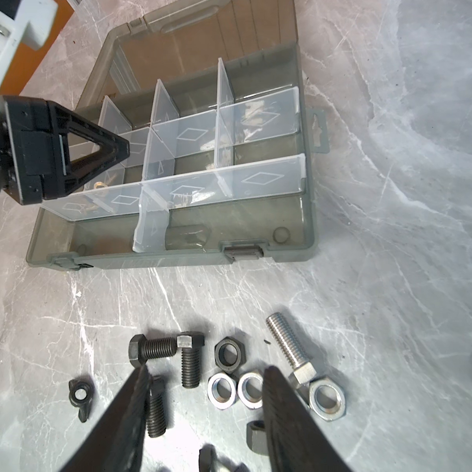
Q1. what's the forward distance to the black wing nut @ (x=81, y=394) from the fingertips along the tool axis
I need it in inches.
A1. 4.2 inches along the approach axis.

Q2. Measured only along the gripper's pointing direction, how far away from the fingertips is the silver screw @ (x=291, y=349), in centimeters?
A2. Roughly 7.7 centimeters.

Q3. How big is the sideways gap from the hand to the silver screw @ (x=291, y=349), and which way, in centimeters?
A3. Something like 6.7 centimeters right.

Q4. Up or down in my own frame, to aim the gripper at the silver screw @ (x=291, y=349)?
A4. Move the gripper down.

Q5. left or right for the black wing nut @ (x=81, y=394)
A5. My answer: left.

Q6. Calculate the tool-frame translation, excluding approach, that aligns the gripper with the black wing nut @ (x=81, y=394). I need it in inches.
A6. You'd move 4.8 inches left and 6.8 inches down.

